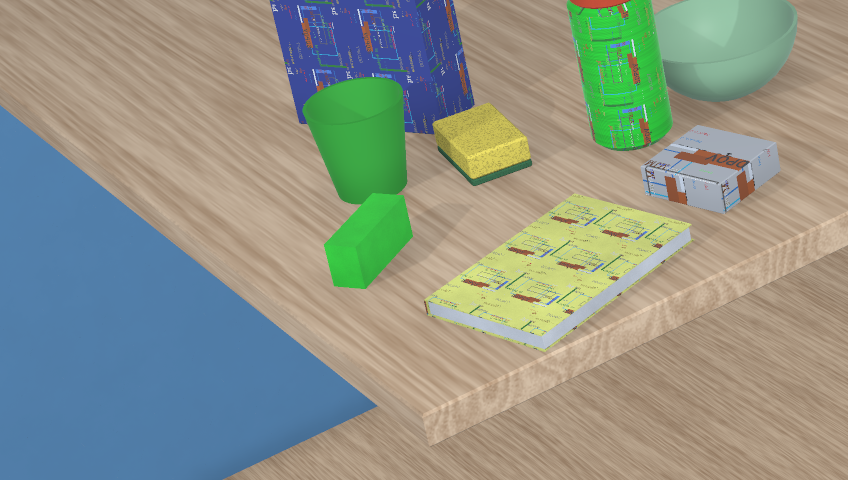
Does the cup seen at (360, 136) fall at a range of less than 100 centimetres from the camera?
(a) Yes
(b) No
Answer: b
Estimate depth: the sponge seen at (482, 144).
(a) 250 centimetres
(b) 542 centimetres
Answer: a
Which is more close to camera, the spot at pixel (532, 402) or the block seen at (368, 241)?
(a) the spot at pixel (532, 402)
(b) the block seen at (368, 241)
Answer: b
does the book seen at (559, 271) sit closer to the lens than the spot at pixel (677, 370) does
(a) No
(b) Yes
Answer: b
Find the distance between the spot at pixel (350, 169) and the camera.
(a) 2195 centimetres
(b) 513 centimetres
(c) 1062 centimetres
(d) 248 centimetres
Answer: d
